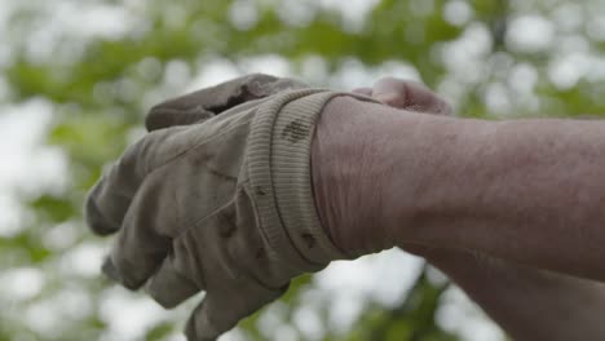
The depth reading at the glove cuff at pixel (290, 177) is 0.54 metres.
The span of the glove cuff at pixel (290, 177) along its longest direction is 0.09 metres.
